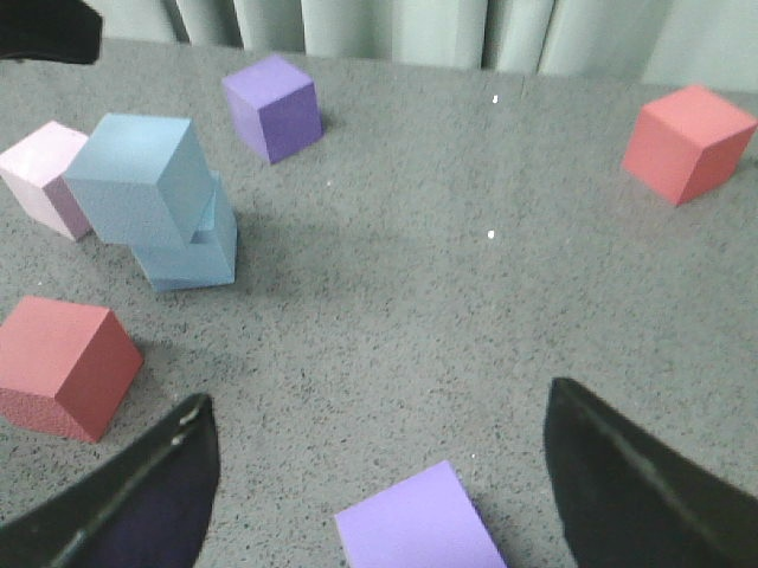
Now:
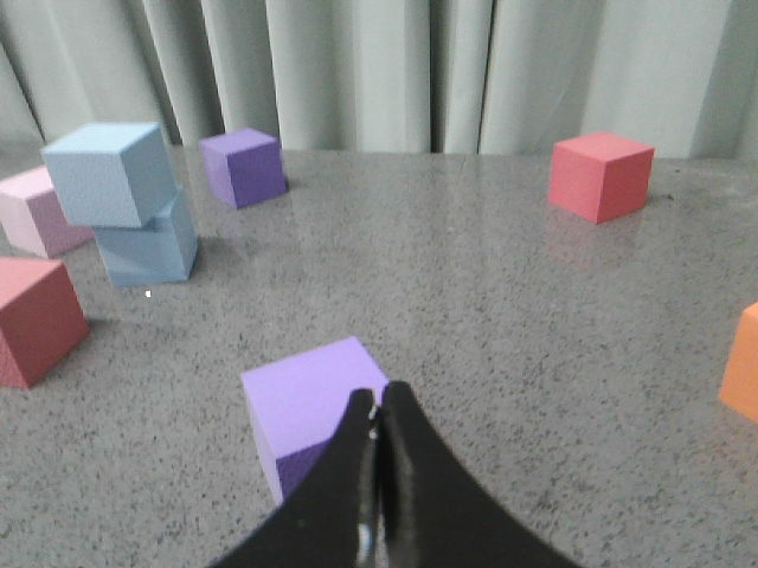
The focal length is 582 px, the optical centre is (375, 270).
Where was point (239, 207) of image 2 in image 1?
[273, 162]
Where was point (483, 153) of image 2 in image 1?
[545, 73]
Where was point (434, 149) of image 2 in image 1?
[485, 59]
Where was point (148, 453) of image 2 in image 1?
[233, 539]
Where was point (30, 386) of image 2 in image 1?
[98, 440]
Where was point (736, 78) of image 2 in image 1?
out of view
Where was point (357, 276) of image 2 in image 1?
[415, 283]
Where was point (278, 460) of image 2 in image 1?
out of view
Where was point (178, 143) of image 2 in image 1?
[185, 40]
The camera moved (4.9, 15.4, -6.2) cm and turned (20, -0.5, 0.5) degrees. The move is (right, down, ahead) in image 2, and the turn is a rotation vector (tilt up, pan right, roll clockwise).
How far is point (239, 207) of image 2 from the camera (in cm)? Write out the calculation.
Match in image 1: (273, 162)
Lens distortion: small
Without the rotation = (273, 162) rotated by (-20, 0.5, -0.5) degrees = (279, 368)
Disparity in y = 368 - 207 = 161 px
Pixels from centre = 368 - 270 = 98 px
Depth = (focal length × move down - pixels from centre × move ahead) / disparity = (582 × 15.4 - 98 × (-6.2)) / 161 = (8962.8 - (-607.6)) / 161 = 9570.4 / 161 = 59.4 cm
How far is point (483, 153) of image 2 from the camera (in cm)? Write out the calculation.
Match in image 1: (545, 73)
Lens distortion: small
Without the rotation = (545, 73) rotated by (-20, 0.5, -0.5) degrees = (541, 282)
Disparity in y = 282 - 153 = 129 px
Pixels from centre = 282 - 270 = 12 px
Depth = (focal length × move down - pixels from centre × move ahead) / disparity = (582 × 15.4 - 12 × (-6.2)) / 129 = (8962.8 - (-74.4)) / 129 = 9037.2 / 129 = 70.1 cm
